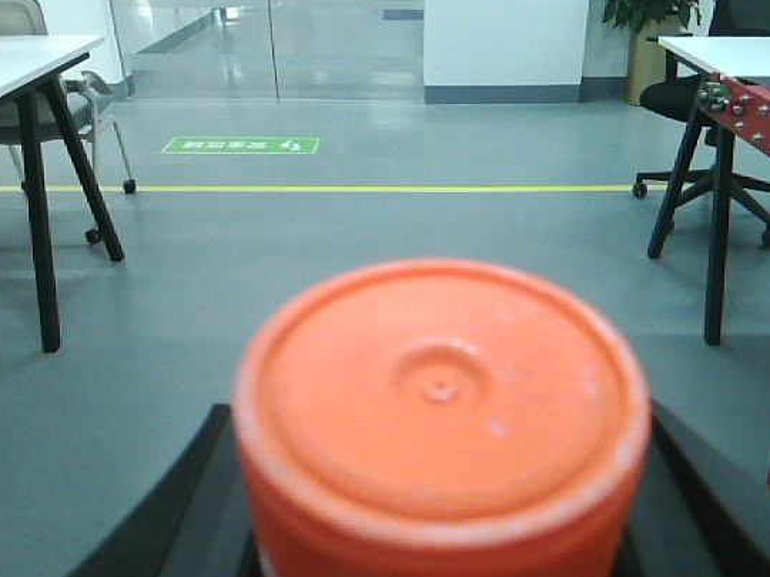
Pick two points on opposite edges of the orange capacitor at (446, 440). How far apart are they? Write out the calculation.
True span ≈ 4.4 cm
Endpoints: (237, 440), (649, 440)
Apparent span = 649 − 237 = 412 px
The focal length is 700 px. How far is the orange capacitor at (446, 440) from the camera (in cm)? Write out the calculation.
Distance = focal length × true span ÷ apparent span = 700 × 4.4 ÷ 412 = 7.5 cm
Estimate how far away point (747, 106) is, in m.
1.45
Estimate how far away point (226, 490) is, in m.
0.09
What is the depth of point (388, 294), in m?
0.09
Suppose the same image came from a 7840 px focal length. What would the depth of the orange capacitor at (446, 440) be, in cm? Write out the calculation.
Distance = focal length × true span ÷ apparent span = 7840 × 4.4 ÷ 412 = 83.7 cm
